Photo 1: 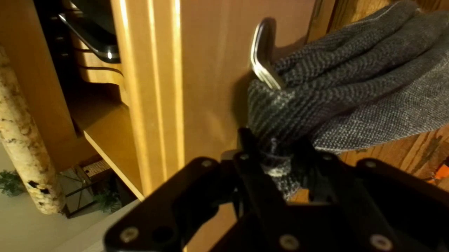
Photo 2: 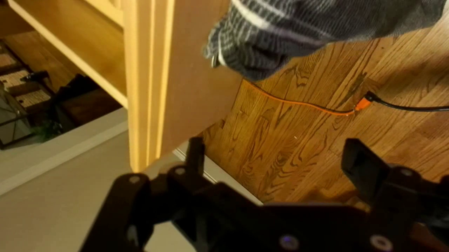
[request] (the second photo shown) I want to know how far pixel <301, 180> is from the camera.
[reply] Relative to the camera, pixel <301, 180> sits at a depth of 133 centimeters.
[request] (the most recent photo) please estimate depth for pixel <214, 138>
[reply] From the lens, pixel <214, 138> is about 162 centimeters away.
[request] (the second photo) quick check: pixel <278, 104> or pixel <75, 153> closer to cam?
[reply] Of pixel <75, 153> and pixel <278, 104>, the one nearer the lens is pixel <278, 104>.
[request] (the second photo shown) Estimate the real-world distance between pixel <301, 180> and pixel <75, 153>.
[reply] The distance of pixel <301, 180> from pixel <75, 153> is about 128 centimeters.
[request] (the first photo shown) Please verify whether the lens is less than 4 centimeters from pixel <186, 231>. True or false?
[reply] False
